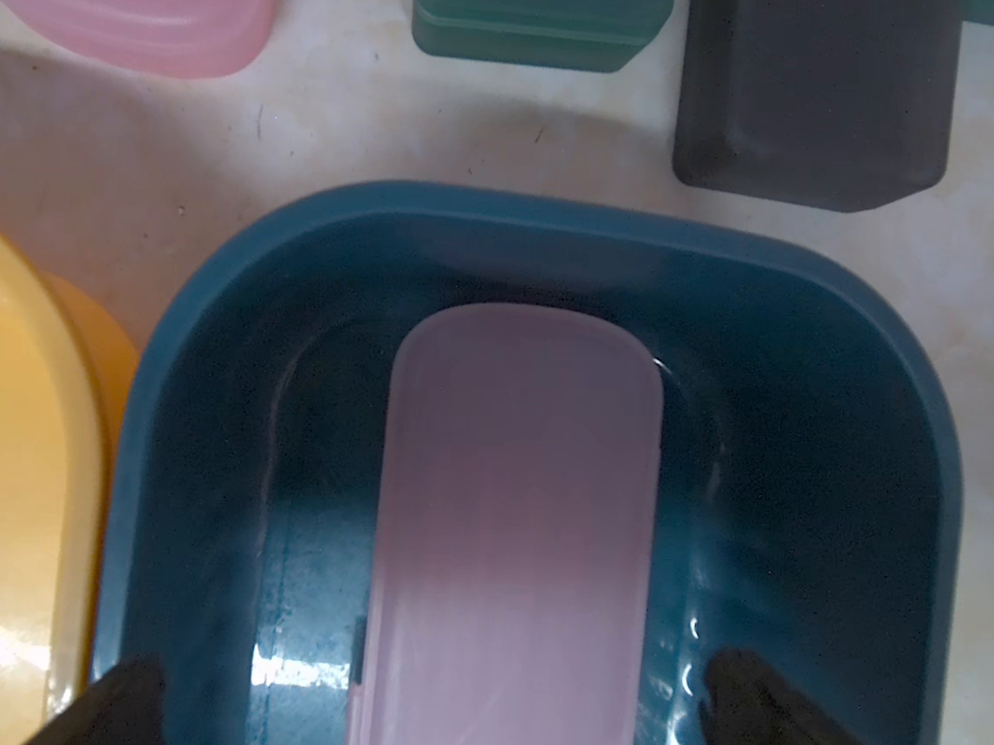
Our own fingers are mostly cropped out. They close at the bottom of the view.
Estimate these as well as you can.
| distance from camera to the pink case @ column 495, row 693 | 159 millimetres |
| side offset from the fingertips to the blue tub @ column 807, row 530 | 96 millimetres to the right |
| the blue tub @ column 807, row 530 ahead of fingertips along the approach axis | 61 millimetres |
| the pink case @ column 495, row 693 L-R distance from jaws | 14 millimetres to the right |
